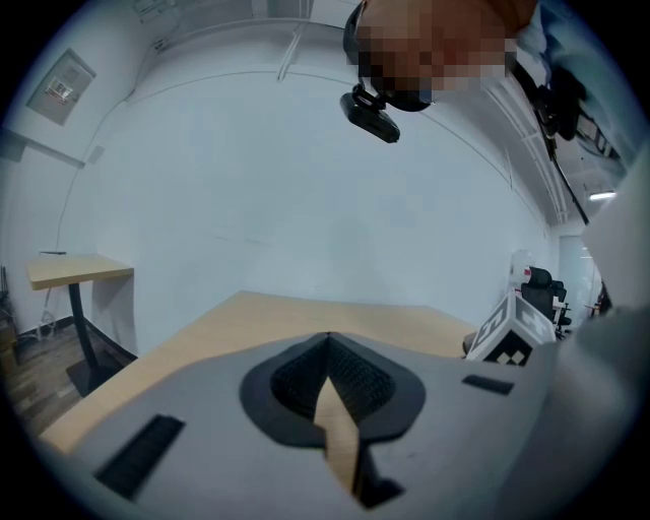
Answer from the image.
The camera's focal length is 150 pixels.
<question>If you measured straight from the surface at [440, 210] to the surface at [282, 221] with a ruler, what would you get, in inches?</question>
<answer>33.6</answer>
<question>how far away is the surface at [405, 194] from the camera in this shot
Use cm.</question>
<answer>69.9</answer>
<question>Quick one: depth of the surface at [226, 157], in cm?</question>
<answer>56.6</answer>
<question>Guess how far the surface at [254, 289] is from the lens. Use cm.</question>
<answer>64.5</answer>
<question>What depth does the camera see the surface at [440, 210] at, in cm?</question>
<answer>73.7</answer>
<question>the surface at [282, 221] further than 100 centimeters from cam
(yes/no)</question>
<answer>no</answer>
